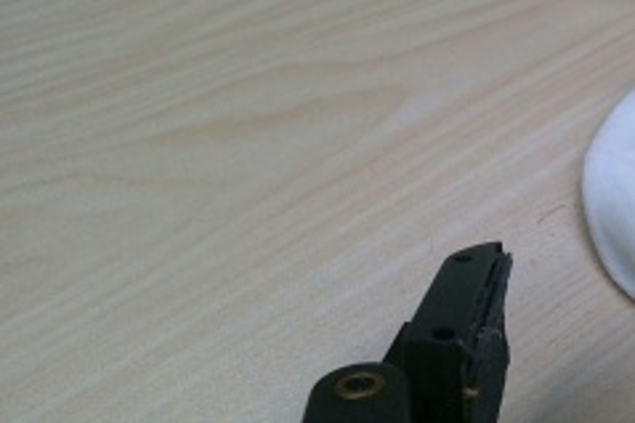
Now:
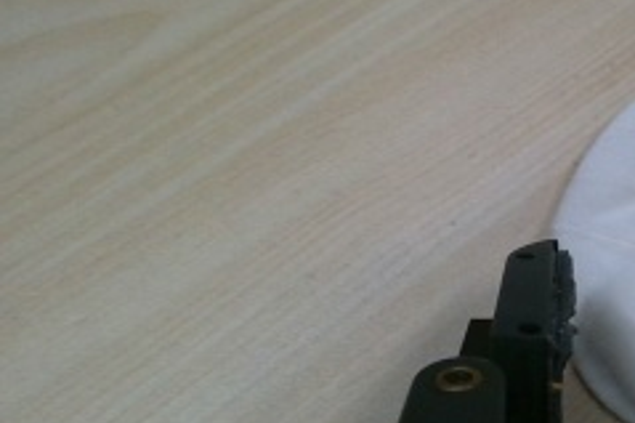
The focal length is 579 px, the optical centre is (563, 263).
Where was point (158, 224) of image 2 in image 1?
[412, 280]
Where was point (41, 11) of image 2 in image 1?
[310, 81]
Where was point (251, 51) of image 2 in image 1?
[483, 127]
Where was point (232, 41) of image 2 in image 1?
[467, 116]
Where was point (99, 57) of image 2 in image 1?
[357, 123]
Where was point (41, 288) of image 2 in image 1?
[316, 330]
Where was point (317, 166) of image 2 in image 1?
[548, 237]
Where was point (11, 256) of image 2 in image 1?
[292, 298]
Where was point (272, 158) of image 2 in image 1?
[507, 227]
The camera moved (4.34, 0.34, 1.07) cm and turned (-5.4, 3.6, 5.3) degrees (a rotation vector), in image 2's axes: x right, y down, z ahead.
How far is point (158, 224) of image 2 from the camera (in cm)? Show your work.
Same point in image 1: (412, 280)
Lens distortion: small
Without the rotation = (412, 280) rotated by (5.4, -3.6, -5.3) degrees = (372, 241)
Parallax in x = 372 - 158 = 214 px
Pixels from centre = 372 - 563 = -191 px
Depth = (focal length * move right - pixels from centre * move ahead) / parallax = (579 * 4.34 - (-191) * 1.07) / 214 = (2512.86 - (-204.37)) / 214 = 2717.23 / 214 = 12.7 cm
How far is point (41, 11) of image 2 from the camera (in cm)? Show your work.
Same point in image 1: (310, 81)
Lens distortion: small
Without the rotation = (310, 81) rotated by (5.4, -3.6, -5.3) degrees = (236, 40)
Parallax in x = 236 - 41 = 195 px
Pixels from centre = 236 - 563 = -327 px
Depth = (focal length * move right - pixels from centre * move ahead) / parallax = (579 * 4.34 - (-327) * 1.07) / 195 = (2512.86 - (-349.89)) / 195 = 2862.75 / 195 = 14.7 cm
